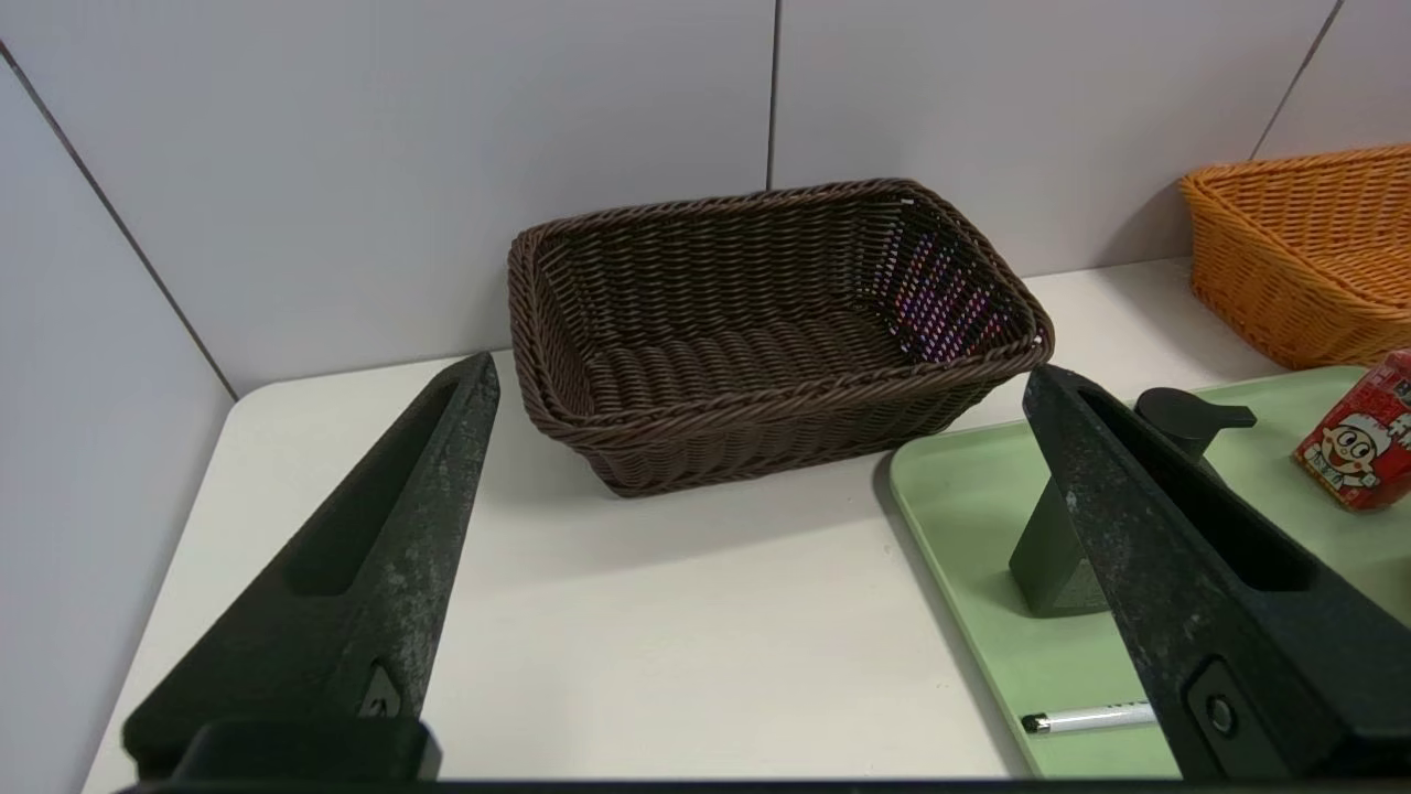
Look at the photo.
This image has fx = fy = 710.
Project the centers of the red snack packet at 1354,450 and the marker at 1115,715 onto the image's horizontal axis. Which end of the resulting interval, left or right, comes from the marker at 1115,715? Left
Nudge the marker at 1115,715 a little rightward in the picture: are the red snack packet at 1354,450 and the marker at 1115,715 then further apart or closer together? Closer together
Ranking the objects by how close they appear to the image's bottom edge, closest first, does the marker at 1115,715 rank above the red snack packet at 1354,450? Yes
